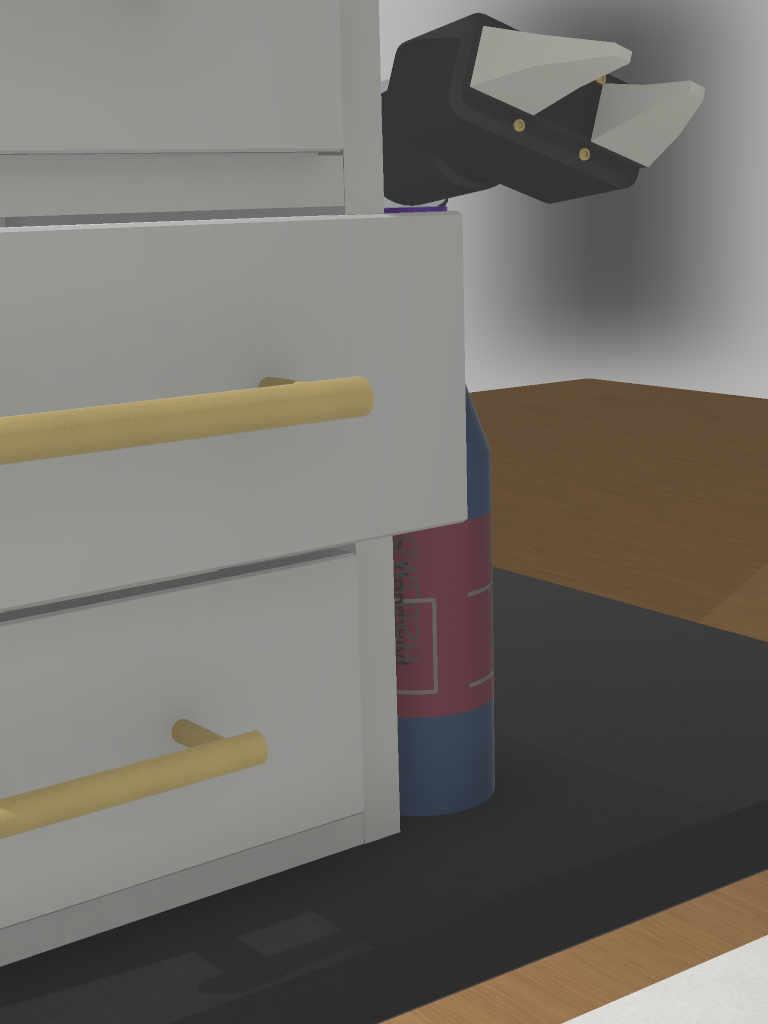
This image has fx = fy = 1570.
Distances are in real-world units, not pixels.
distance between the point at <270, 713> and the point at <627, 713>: 9.5 in
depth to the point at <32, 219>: 28.6 in
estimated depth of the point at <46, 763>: 19.0 in
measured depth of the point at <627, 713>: 28.3 in
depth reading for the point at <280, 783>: 21.2 in
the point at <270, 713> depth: 21.0 in
